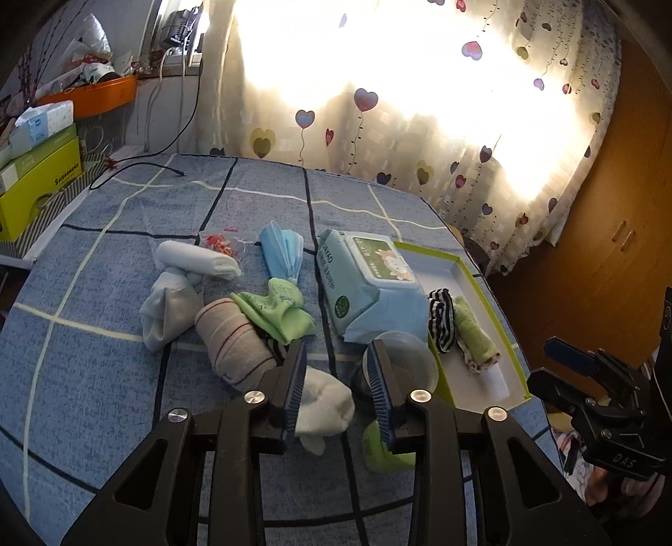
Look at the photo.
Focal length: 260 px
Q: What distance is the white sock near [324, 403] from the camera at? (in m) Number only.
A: 0.177
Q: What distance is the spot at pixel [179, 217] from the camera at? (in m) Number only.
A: 0.326
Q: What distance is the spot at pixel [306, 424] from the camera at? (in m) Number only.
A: 0.161
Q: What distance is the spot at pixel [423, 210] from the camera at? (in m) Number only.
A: 0.598
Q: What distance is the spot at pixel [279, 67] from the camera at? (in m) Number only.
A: 0.427
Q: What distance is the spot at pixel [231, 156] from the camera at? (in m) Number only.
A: 0.512
